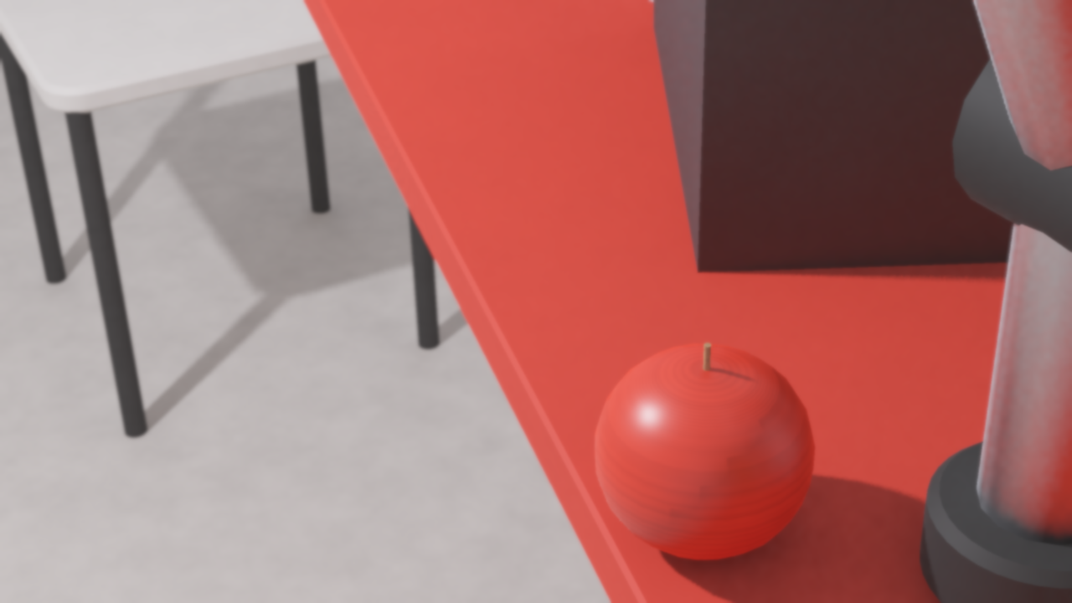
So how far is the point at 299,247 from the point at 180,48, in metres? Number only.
0.568

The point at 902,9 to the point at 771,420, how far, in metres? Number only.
0.216

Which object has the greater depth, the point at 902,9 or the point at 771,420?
point at 902,9

